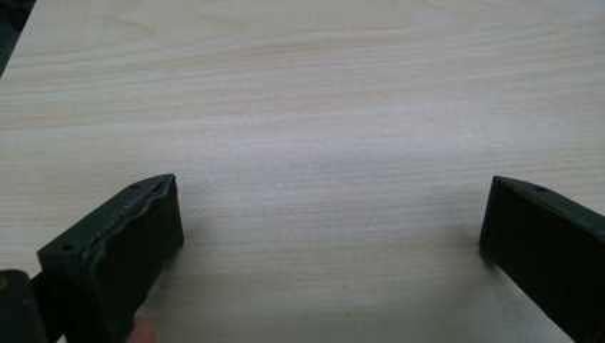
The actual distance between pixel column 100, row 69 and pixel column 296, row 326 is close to 12.6cm.
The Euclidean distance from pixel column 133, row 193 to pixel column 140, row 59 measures 8.4cm.
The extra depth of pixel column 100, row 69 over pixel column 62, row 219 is 2.7cm.
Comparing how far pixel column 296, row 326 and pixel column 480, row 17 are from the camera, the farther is pixel column 480, row 17.
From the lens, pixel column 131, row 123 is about 11.6cm away.
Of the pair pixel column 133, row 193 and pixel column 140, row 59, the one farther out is pixel column 140, row 59.
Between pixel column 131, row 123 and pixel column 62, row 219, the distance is 4.0cm.
